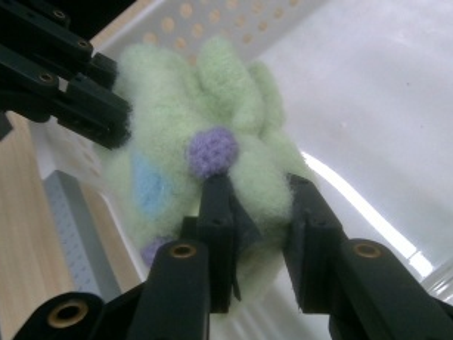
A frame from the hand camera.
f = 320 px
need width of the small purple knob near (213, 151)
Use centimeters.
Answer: Roughly 1.4 centimeters.
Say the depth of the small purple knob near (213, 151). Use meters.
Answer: I'd estimate 0.091 meters.
